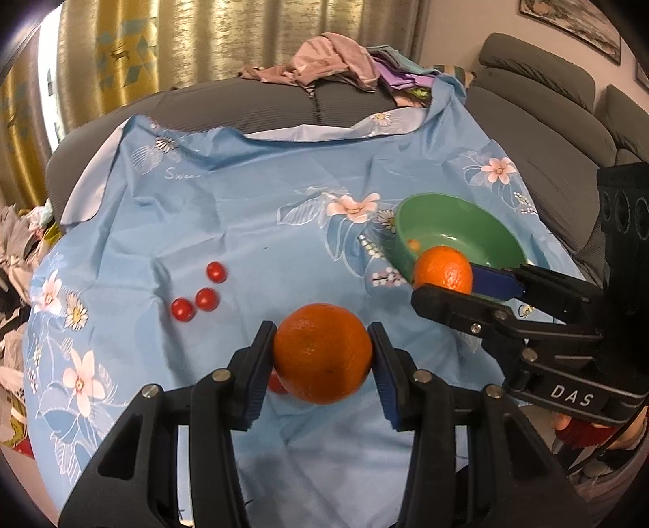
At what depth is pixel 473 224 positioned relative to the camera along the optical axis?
35.5 centimetres

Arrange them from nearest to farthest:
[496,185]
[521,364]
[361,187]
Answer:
[521,364]
[361,187]
[496,185]

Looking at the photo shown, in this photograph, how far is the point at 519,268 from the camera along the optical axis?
0.449ft

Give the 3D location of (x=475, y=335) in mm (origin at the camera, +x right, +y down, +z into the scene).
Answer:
(68, 32, 96)

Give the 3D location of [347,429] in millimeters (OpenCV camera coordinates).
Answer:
(18, 135, 173)

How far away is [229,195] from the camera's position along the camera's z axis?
42.7cm

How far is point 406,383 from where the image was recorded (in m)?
0.074

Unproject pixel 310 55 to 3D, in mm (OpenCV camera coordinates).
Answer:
(-42, -580, 505)

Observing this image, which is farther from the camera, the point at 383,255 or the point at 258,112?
the point at 258,112

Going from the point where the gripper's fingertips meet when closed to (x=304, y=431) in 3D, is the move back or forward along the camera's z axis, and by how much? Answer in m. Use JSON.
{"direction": "forward", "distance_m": 0.042}

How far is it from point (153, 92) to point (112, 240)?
72.6 centimetres

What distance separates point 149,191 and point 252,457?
0.504m

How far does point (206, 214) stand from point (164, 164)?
0.248m

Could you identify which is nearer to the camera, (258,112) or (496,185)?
(258,112)

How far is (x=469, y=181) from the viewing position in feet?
1.991

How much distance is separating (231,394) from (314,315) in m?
0.046

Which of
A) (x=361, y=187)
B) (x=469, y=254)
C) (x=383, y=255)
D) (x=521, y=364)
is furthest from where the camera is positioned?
(x=361, y=187)

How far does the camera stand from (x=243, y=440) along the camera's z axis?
17.2cm

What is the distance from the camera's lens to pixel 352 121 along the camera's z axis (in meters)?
0.614

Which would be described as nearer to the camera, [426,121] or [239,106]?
[239,106]

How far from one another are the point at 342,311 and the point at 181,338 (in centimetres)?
22.8

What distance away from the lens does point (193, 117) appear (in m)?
0.434

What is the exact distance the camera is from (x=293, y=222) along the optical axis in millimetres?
371

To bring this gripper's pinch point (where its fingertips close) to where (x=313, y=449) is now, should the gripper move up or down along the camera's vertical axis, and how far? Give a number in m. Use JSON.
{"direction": "down", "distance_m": 0.113}

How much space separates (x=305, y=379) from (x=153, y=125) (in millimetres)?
569

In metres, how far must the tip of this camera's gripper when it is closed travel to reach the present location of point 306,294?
0.176

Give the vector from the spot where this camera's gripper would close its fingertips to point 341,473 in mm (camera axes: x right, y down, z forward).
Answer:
(14, 142, 25)
